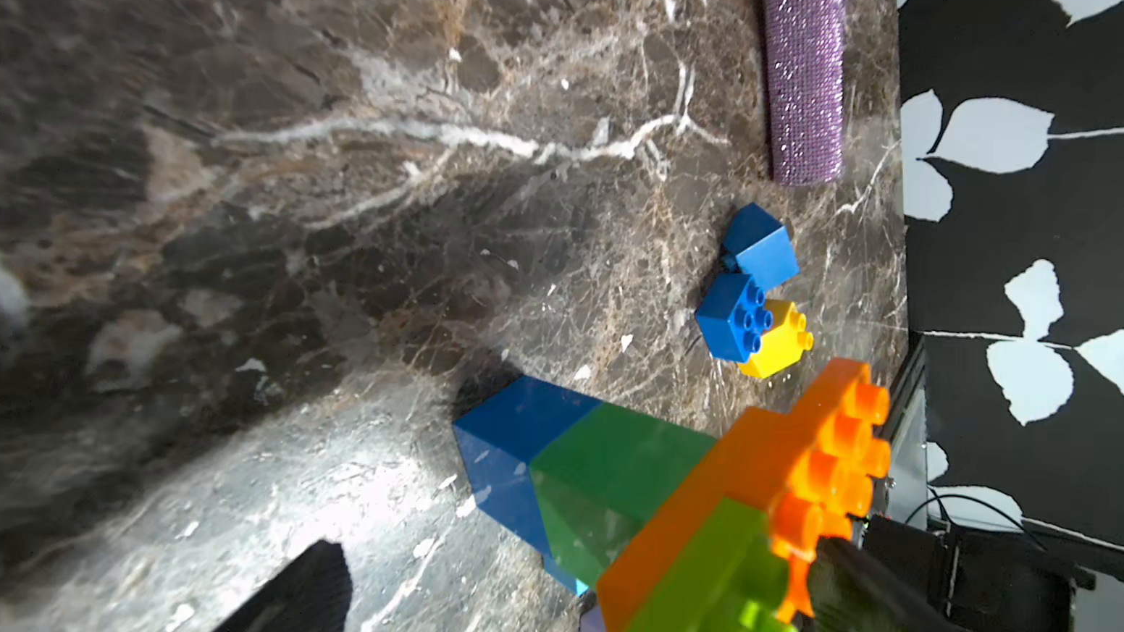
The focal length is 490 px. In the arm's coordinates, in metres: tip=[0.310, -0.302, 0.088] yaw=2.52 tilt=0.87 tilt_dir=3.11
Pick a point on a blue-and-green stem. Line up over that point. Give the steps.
Blue-and-green stem: at (564, 462)
Spot straight below the gripper: (571, 558)
Gap right in the picture: about 0.022 m
Gap up in the picture: about 0.006 m
Picture right, in the arm's axes = (cos(yaw), sin(yaw)) = (cos(2.52), sin(2.52)) = (-0.813, 0.582)
Picture up, in the arm's axes = (-sin(yaw), cos(yaw)) = (-0.582, -0.813)
Move = gap right * picture right + gap up * picture up = 0.022 * (-0.813, 0.582) + 0.006 * (-0.582, -0.813) = (-0.021, 0.008) m
Target = tip + move = (0.310, -0.302) + (-0.021, 0.008) = (0.289, -0.294) m
Length of the move = sqrt((-0.021)^2 + 0.008^2) = 0.022 m
Lined up before moving (within 0.02 m)? 0.022 >= 0.02, so no
